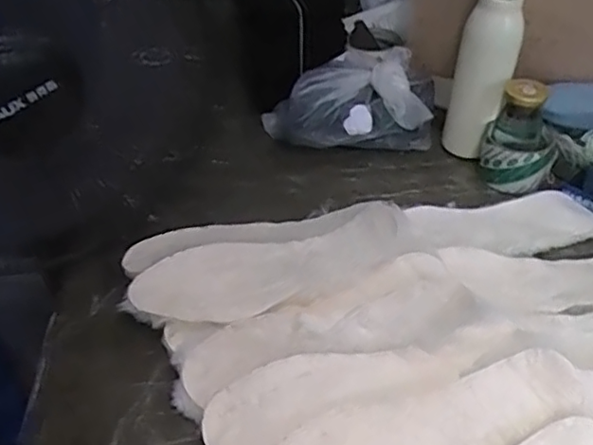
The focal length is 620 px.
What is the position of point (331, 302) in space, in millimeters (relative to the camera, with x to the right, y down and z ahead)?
(33, 76, 594)

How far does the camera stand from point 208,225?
0.69 meters

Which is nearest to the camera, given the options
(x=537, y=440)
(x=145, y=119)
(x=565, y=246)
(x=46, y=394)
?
(x=537, y=440)

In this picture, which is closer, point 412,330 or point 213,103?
point 412,330

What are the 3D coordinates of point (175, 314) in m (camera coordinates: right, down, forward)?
(-0.109, 0.083, 0.562)

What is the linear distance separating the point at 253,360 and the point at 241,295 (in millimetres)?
66

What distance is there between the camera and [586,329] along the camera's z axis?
573 mm

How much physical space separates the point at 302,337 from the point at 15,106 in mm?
324

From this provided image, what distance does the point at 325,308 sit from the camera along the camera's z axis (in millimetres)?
586

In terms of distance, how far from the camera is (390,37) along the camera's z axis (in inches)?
37.16

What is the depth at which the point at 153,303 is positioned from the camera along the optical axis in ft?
1.86

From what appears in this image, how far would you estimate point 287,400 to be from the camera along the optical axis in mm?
504

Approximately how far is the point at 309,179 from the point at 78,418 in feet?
1.26

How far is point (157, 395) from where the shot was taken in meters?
0.54

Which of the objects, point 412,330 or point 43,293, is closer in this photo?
point 412,330

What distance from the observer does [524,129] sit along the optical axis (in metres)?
0.73

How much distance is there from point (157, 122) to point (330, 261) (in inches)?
17.56

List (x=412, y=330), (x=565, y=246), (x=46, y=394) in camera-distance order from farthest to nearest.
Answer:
1. (x=565, y=246)
2. (x=46, y=394)
3. (x=412, y=330)

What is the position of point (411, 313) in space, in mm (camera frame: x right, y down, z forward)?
(102, 81, 555)

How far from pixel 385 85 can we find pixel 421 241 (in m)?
0.25

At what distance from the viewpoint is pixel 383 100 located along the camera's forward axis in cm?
78.5

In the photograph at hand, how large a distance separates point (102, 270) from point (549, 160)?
52.9 cm

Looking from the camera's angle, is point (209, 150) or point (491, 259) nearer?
point (491, 259)
